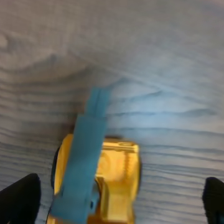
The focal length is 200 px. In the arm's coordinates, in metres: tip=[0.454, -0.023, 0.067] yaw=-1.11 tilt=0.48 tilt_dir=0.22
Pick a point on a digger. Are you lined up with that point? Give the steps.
Digger: at (109, 180)
Where the gripper would land: (117, 171)
Error right in the image ≈ -0.004 m
Error up in the image ≈ -0.004 m
Image right, in the arm's axes = (cos(yaw), sin(yaw)) = (cos(-1.11), sin(-1.11)) = (0.445, -0.896)
Image up, in the arm's axes = (-sin(yaw), cos(yaw)) = (0.896, 0.445)
Move = error right × image right + error up × image up = -0.004 × (0.445, -0.896) + (-0.004) × (0.896, 0.445) = (-0.005, 0.002) m
Target = tip + move = (0.454, -0.023) + (-0.005, 0.002) = (0.449, -0.021) m
Length of the move = √((-0.005)² + 0.002²) = 0.005 m
Lined up (within 0.02 m)? 0.005 < 0.02, so yes
